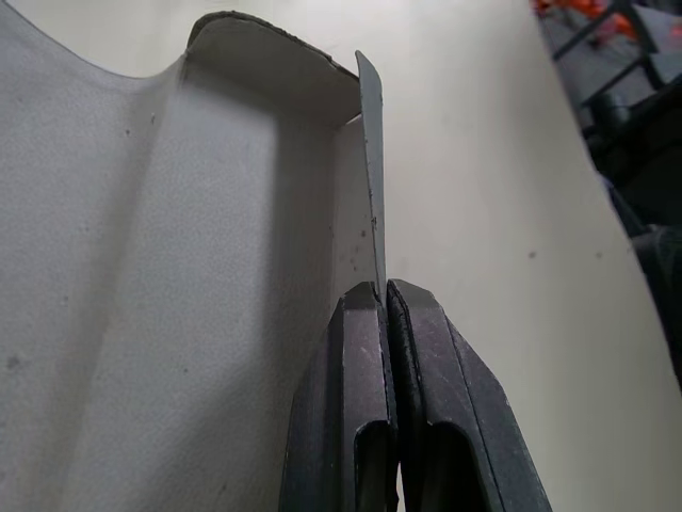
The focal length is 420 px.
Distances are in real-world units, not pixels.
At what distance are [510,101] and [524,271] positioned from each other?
9.5 centimetres

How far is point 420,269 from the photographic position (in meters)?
0.146

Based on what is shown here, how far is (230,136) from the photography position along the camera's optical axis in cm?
13.3

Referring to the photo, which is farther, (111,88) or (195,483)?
(111,88)

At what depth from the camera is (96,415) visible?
0.295ft

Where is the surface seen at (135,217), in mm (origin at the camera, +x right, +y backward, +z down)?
(-54, -111, -11)

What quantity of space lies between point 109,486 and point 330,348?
2.32 inches

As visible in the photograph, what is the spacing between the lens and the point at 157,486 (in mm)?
88

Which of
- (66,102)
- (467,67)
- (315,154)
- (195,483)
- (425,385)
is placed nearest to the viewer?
(425,385)

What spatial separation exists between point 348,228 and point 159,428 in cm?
7.3

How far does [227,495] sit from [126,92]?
4.53 inches

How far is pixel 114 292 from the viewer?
10.1 cm

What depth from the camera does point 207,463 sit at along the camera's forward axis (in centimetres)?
9.3

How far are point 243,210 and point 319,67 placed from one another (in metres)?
0.052

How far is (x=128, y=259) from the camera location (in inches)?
4.17

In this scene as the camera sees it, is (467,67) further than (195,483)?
Yes

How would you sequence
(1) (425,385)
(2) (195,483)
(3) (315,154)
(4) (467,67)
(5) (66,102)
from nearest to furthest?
1. (1) (425,385)
2. (2) (195,483)
3. (5) (66,102)
4. (3) (315,154)
5. (4) (467,67)

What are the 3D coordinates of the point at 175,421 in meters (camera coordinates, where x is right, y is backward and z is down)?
(-0.037, -0.094, 0.037)

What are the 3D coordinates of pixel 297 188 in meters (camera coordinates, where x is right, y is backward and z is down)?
(-0.014, -0.136, -0.022)

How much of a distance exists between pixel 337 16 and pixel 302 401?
17.5 cm

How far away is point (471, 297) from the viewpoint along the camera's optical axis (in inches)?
5.96

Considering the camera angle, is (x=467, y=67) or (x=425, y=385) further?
(x=467, y=67)

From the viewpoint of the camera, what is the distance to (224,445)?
0.314ft
